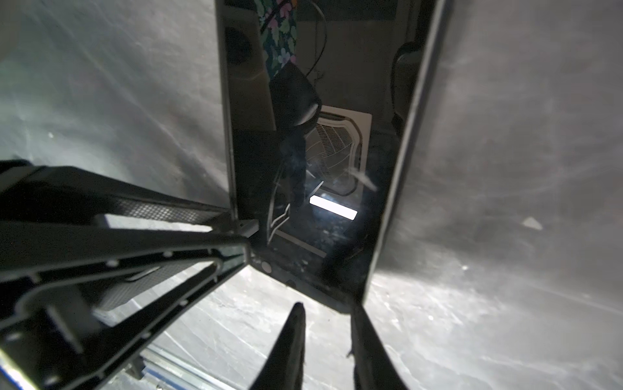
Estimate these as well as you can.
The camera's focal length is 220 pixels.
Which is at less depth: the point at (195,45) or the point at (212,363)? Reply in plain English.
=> Should be the point at (195,45).
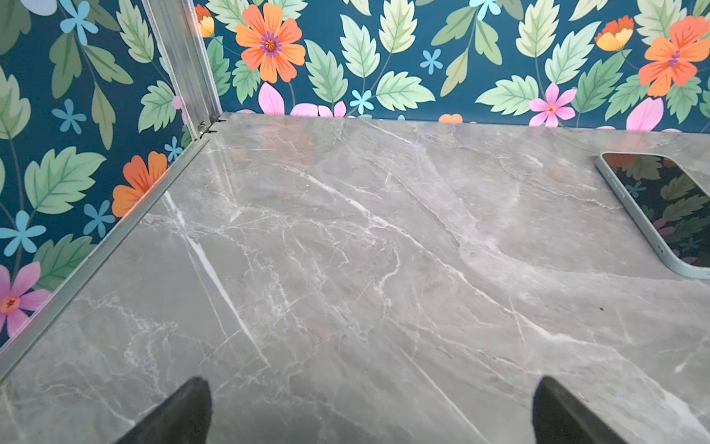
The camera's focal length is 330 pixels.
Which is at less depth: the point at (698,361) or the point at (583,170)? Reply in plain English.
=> Should be the point at (698,361).
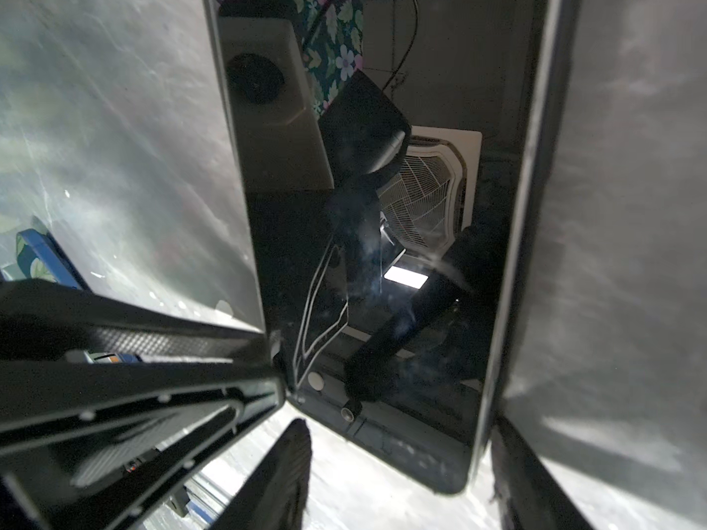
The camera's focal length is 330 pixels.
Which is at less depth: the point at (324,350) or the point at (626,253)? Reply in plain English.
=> Should be the point at (626,253).
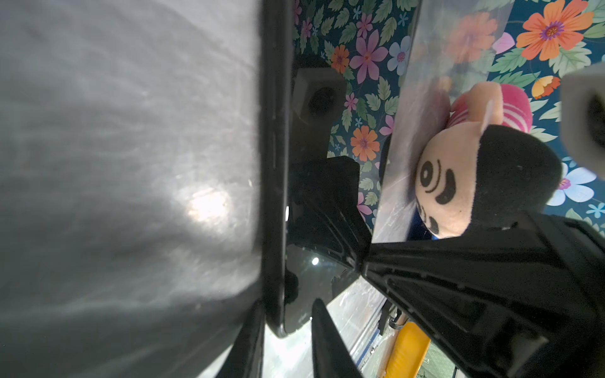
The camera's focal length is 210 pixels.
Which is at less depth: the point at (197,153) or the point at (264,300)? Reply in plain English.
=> Should be the point at (197,153).
